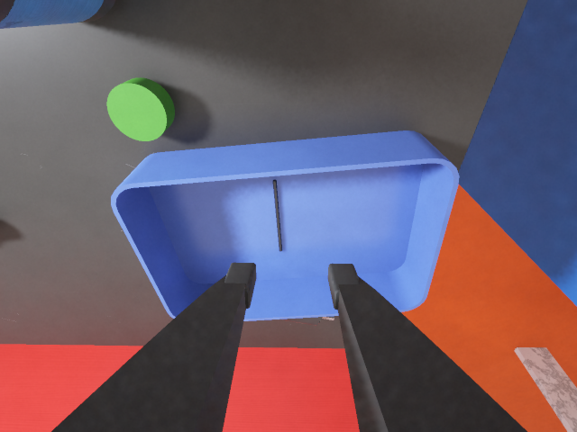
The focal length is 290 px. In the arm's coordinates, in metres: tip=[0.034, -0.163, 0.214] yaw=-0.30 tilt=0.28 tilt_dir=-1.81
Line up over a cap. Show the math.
Cap: at (141, 109)
Where the gripper would land: (289, 125)
Error right in the picture ≈ -0.105 m
Error up in the picture ≈ 0.019 m
Picture right, in the arm's axes = (cos(yaw), sin(yaw)) = (cos(-0.30), sin(-0.30)) = (0.955, -0.296)
Picture up, in the arm's axes = (-sin(yaw), cos(yaw)) = (0.296, 0.955)
Move = error right × picture right + error up × picture up = -0.105 × (0.955, -0.296) + 0.019 × (0.296, 0.955) = (-0.095, 0.049) m
Goal = tip + move = (0.034, -0.163) + (-0.095, 0.049) = (-0.061, -0.114) m
Length of the move = √((-0.095)² + 0.049²) = 0.107 m
Lined up before moving (within 0.02 m)? 0.107 ≥ 0.02, so no
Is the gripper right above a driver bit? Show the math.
Driver bit: at (277, 214)
Where the gripper would land: (289, 125)
Error right in the picture ≈ -0.012 m
Error up in the picture ≈ -0.083 m
Picture right, in the arm's axes = (cos(yaw), sin(yaw)) = (cos(-0.30), sin(-0.30)) = (0.955, -0.296)
Picture up, in the arm's axes = (-sin(yaw), cos(yaw)) = (0.296, 0.955)
Move = error right × picture right + error up × picture up = -0.012 × (0.955, -0.296) + (-0.083) × (0.296, 0.955) = (-0.036, -0.076) m
Goal = tip + move = (0.034, -0.163) + (-0.036, -0.076) = (-0.002, -0.239) m
Length of the move = √((-0.036)² + (-0.076)²) = 0.084 m
Lined up (within 0.02 m)? 0.084 ≥ 0.02, so no
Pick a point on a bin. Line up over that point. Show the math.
Bin: at (313, 219)
Where the gripper would land: (289, 125)
Error right in the picture ≈ 0.023 m
Error up in the picture ≈ -0.090 m
Picture right, in the arm's axes = (cos(yaw), sin(yaw)) = (cos(-0.30), sin(-0.30)) = (0.955, -0.296)
Picture up, in the arm's axes = (-sin(yaw), cos(yaw)) = (0.296, 0.955)
Move = error right × picture right + error up × picture up = 0.023 × (0.955, -0.296) + (-0.090) × (0.296, 0.955) = (-0.005, -0.093) m
Goal = tip + move = (0.034, -0.163) + (-0.005, -0.093) = (0.029, -0.256) m
Length of the move = √((-0.005)² + (-0.093)²) = 0.093 m
Lined up before moving (within 0.02 m)? 0.093 ≥ 0.02, so no
